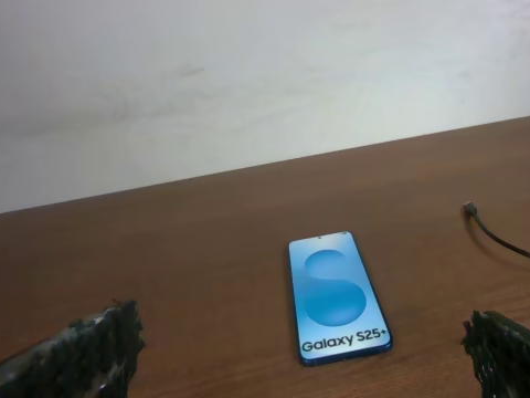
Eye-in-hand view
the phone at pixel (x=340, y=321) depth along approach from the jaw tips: 15.6 cm
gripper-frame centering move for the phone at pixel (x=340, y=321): 2.5 cm right, then 15.3 cm down
